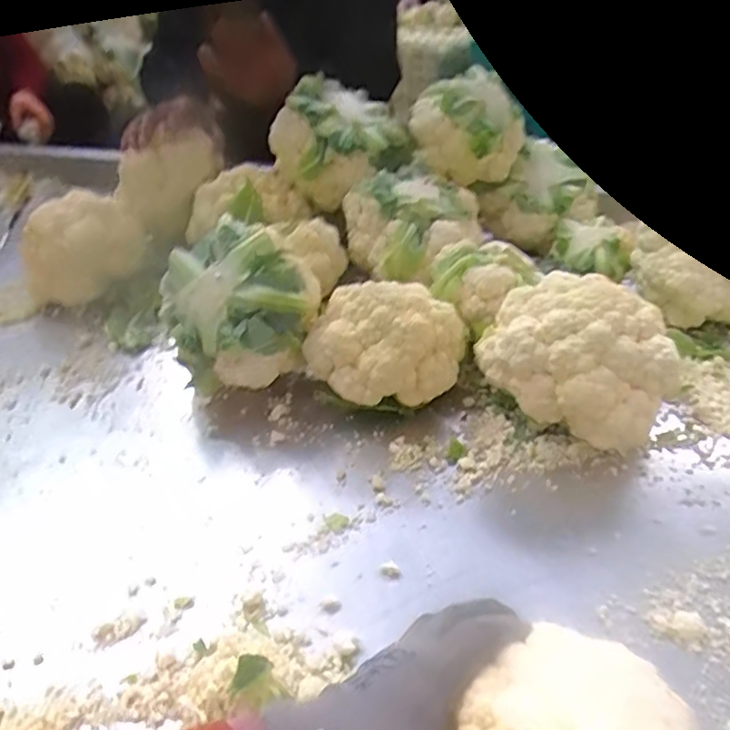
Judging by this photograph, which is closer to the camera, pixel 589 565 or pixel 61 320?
pixel 589 565

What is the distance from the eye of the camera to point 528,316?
2.007 ft

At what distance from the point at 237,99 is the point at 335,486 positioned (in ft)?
2.292

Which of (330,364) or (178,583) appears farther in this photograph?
(330,364)

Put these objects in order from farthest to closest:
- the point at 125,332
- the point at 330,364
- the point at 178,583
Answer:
the point at 125,332 → the point at 330,364 → the point at 178,583

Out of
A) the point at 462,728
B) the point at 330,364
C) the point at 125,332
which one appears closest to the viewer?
the point at 462,728

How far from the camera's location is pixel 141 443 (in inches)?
26.14

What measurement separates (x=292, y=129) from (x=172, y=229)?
0.792ft

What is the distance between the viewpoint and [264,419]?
2.225 feet

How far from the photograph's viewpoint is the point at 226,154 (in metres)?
1.051

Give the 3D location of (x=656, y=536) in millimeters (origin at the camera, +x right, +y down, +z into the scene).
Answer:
(258, 152, 546)

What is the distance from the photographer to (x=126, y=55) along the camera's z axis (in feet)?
6.730

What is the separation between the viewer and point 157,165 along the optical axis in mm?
954

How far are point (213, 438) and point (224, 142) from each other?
1.955 ft

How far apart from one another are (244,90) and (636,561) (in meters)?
0.874

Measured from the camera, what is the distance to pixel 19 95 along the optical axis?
63.03 inches

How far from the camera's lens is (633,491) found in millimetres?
588

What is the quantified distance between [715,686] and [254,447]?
17.57 inches

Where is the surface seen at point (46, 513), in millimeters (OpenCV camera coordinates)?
(-304, 142, 589)

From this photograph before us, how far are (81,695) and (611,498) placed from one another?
1.539 feet

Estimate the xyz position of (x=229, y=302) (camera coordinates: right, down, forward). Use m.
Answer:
(-0.143, -0.065, 0.647)

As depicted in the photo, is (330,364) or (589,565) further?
(330,364)

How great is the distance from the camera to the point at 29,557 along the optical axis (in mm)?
543
